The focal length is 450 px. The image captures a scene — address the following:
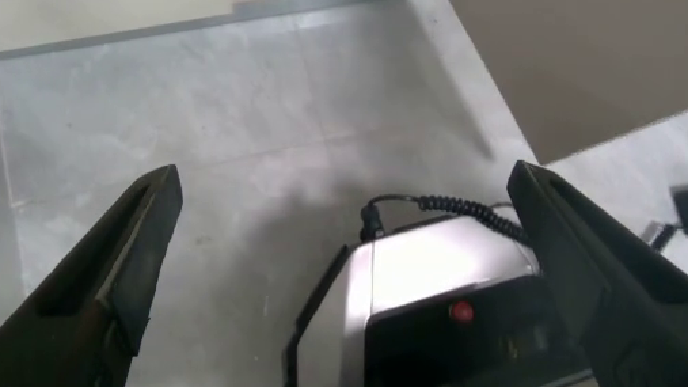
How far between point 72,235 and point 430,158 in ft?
2.191

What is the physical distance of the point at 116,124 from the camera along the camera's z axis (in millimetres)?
770

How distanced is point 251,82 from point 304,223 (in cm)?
28.8

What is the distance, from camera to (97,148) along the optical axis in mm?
755

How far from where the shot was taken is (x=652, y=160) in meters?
0.971

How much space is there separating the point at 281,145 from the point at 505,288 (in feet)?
1.499

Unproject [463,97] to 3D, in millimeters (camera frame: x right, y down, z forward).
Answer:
(239, -196, 922)

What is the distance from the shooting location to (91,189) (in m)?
0.742

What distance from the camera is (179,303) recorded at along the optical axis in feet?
2.424

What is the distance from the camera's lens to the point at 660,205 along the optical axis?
0.954 metres

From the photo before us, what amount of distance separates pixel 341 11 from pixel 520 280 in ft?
2.036

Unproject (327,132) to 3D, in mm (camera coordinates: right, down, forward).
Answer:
(-35, -117, 850)

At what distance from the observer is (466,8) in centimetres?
79.9

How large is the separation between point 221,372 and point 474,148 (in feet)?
2.079

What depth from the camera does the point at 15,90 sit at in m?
0.740

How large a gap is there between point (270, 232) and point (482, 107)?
49.9 centimetres

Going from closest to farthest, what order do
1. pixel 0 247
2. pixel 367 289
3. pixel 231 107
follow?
pixel 367 289, pixel 0 247, pixel 231 107

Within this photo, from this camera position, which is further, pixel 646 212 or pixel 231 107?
pixel 646 212

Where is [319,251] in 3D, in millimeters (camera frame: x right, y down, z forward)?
(-48, 106, 804)

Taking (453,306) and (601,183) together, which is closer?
(453,306)

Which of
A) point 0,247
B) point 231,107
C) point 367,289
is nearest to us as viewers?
point 367,289

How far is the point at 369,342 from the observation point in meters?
0.552

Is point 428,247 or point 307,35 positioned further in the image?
point 307,35
